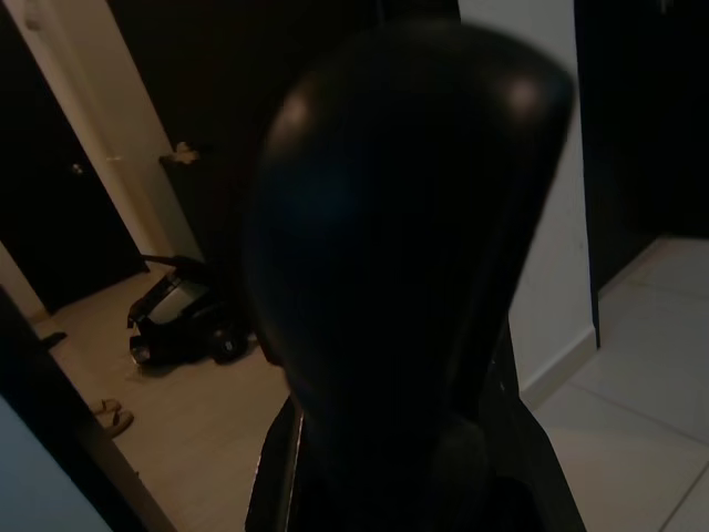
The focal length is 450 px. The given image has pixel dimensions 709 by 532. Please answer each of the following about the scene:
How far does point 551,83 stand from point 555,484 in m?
0.066

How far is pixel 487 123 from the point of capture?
5.5cm

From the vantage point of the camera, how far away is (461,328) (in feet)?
0.206

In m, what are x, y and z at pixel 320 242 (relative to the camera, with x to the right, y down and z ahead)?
(-0.004, -0.002, 0.059)

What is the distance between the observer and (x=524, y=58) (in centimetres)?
6.0

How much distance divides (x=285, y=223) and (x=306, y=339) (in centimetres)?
1.7

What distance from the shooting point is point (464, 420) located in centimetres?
7.4

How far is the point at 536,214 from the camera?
0.062m

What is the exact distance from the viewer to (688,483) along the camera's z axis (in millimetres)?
908

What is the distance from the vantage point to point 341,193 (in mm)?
56

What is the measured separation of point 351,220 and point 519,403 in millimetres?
57

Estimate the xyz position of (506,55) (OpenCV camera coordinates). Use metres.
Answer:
(0.021, -0.027, 0.059)

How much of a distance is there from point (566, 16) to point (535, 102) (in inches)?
40.46

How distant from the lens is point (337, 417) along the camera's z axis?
0.231 ft

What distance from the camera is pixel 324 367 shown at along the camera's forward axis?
0.066m

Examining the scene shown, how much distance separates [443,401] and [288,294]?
0.029m

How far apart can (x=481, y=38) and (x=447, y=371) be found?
1.87 inches

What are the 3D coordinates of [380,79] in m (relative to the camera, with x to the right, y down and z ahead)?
(0.004, -0.024, 0.058)
